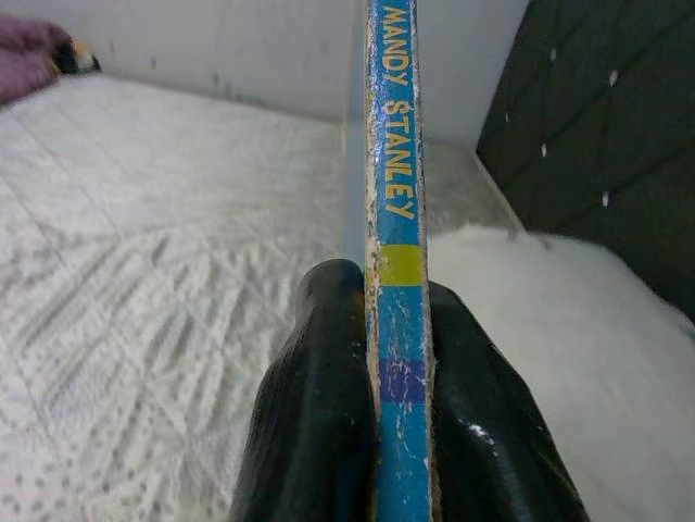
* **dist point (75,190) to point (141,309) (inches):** 13.6
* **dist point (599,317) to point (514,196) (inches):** 24.7
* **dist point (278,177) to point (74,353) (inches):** 22.5
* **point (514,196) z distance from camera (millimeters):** 1067
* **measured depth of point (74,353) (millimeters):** 509
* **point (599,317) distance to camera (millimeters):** 490
